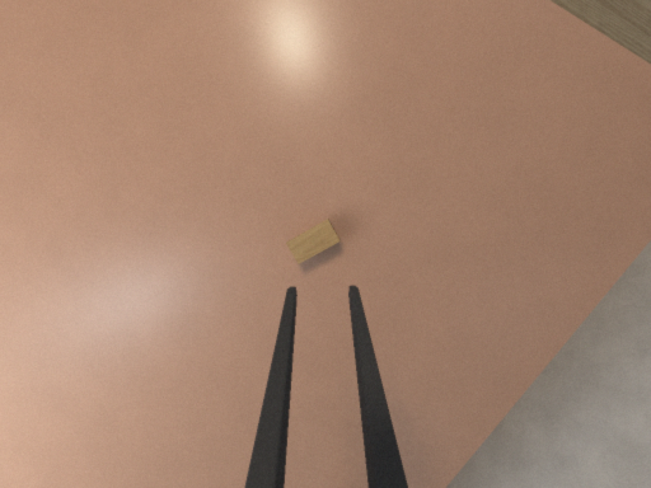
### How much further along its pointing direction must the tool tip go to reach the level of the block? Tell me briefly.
0.13 metres from the fingertips.

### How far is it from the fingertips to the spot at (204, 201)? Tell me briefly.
0.24 metres, roughly.

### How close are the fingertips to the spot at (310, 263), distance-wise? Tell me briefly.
Around 0.17 metres, I'd say.

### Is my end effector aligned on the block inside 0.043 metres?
No.

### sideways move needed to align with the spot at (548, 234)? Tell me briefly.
Roughly 0.26 metres right.

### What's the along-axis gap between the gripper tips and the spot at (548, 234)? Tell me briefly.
0.13 metres along the approach axis.

